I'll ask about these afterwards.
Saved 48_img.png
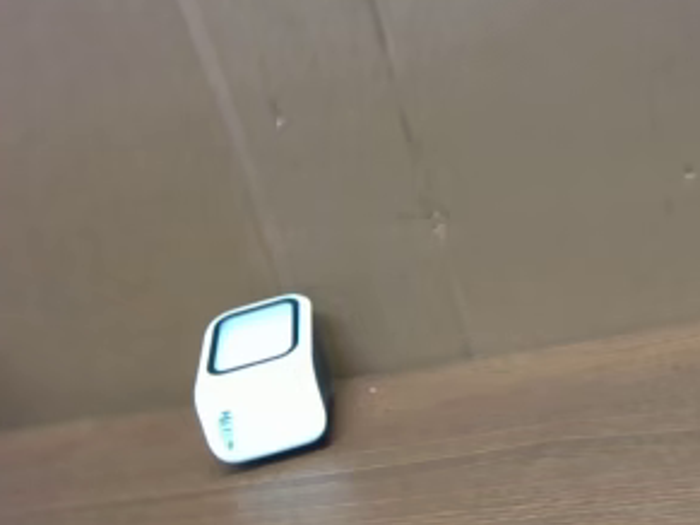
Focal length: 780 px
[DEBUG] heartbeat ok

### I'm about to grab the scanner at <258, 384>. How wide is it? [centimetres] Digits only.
9.4

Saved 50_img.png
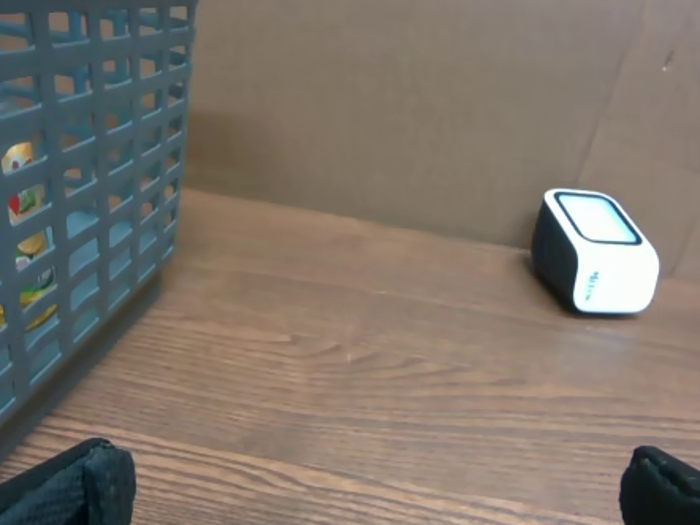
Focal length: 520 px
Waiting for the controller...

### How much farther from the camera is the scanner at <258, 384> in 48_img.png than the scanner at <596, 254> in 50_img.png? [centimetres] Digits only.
8.1

